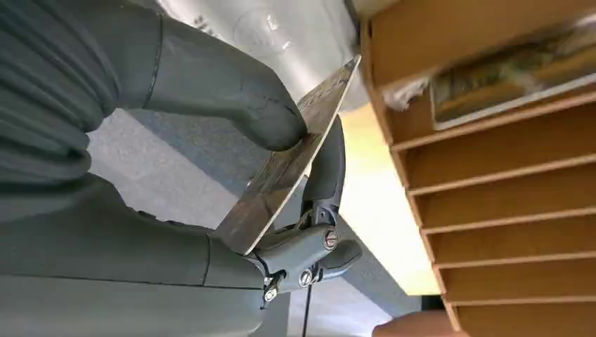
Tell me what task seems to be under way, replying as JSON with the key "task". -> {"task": "moving a thin, flat card-like item held in the gripper near a wooden slotted rack, possibly to put it in a slot"}
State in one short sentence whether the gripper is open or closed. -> The gripper is closed around a thin, flat item.
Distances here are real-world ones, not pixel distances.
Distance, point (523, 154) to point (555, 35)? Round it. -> 5 cm.
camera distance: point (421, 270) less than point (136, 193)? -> Yep.
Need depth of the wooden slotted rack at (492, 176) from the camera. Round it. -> 13 cm.
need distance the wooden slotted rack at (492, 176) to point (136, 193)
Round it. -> 218 cm.
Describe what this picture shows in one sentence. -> A dark grey robotic gripper holds a thin, flat card-like item beside a wooden rack with several slots, one of which has a picture-like card in it.
